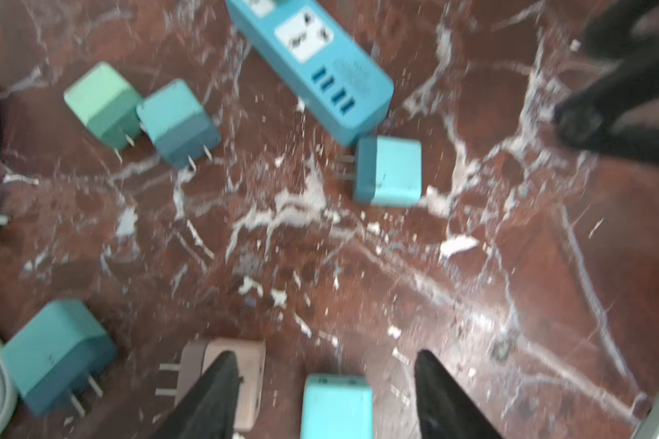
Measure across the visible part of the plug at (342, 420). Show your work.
Physical size ≈ 4.0 cm
Edge pixels: (301, 420), (372, 420)
Size in the image = 372 - 301 = 71 px
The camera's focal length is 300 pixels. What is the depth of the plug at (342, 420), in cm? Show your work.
Depth = focal length × physical size / size in the image = 300 × 4.0 / 71 = 16.9 cm
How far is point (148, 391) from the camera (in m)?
0.197
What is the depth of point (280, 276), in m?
0.215
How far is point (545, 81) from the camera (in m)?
0.256
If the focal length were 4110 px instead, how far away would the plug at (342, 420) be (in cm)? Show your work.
Depth = focal length × physical size / size in the image = 4110 × 4.0 / 71 = 231.5 cm
